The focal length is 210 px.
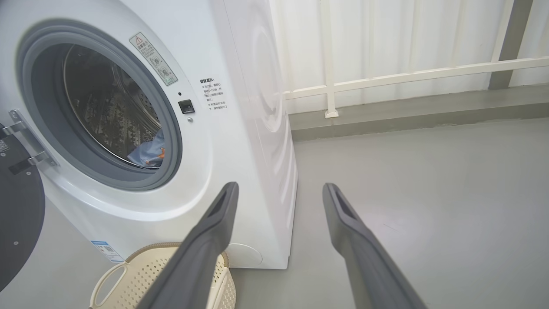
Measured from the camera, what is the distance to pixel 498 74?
113.4 centimetres

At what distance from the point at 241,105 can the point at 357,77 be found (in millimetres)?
1041

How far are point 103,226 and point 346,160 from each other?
2.971 feet

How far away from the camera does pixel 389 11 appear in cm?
102.5

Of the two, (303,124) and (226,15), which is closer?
(226,15)

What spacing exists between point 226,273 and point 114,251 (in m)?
0.436

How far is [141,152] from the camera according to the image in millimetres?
549

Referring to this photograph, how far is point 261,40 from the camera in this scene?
475 millimetres

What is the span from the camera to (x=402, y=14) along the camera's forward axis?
102.2cm

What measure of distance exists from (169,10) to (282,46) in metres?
0.960

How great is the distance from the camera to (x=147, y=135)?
2.191 feet

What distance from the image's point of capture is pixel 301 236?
646 millimetres

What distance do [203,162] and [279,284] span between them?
37.3cm

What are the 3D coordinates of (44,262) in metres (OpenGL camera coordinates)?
(-0.899, -0.417, -0.745)

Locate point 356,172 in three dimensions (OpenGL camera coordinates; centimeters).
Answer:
(33.3, -7.5, -87.2)

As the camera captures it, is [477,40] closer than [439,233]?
No

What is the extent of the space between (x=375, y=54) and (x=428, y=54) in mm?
257

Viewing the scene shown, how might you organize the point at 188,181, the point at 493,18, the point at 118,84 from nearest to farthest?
the point at 188,181
the point at 118,84
the point at 493,18

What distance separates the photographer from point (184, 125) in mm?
377

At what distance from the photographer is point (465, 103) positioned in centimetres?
106.0

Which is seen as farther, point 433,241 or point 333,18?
point 333,18

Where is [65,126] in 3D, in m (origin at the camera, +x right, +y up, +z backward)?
(-0.472, 0.065, -0.467)

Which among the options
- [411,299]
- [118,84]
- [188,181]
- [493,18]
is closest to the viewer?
[411,299]
